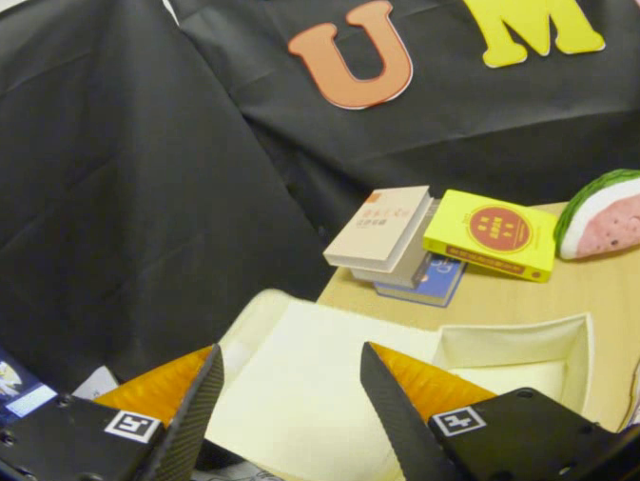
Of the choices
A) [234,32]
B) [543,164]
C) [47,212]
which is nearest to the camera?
[47,212]

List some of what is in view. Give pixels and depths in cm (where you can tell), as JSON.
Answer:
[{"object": "yellow book", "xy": [493, 234], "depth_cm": 53.5}, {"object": "cream storage box", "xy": [569, 339]}, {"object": "watermelon plush", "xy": [616, 215]}]

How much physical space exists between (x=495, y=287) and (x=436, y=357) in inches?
10.66

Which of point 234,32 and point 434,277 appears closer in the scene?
point 434,277

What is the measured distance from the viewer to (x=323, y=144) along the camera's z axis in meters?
0.899

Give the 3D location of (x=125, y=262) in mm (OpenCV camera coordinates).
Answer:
(-537, 83, 728)

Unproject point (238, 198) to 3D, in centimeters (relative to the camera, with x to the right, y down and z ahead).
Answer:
(-25.2, -14.6, 91.8)

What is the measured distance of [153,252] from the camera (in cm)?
77.9

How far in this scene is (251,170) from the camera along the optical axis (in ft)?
3.062

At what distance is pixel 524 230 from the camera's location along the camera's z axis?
51.8 centimetres

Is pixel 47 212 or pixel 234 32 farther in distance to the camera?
pixel 234 32

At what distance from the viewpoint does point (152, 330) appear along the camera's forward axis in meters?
0.799

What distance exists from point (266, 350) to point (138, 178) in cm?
60.6

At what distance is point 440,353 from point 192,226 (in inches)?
29.46

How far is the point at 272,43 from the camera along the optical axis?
2.381 feet

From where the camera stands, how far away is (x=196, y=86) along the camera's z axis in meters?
0.760

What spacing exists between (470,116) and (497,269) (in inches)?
17.57

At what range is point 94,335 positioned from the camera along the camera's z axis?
2.245ft
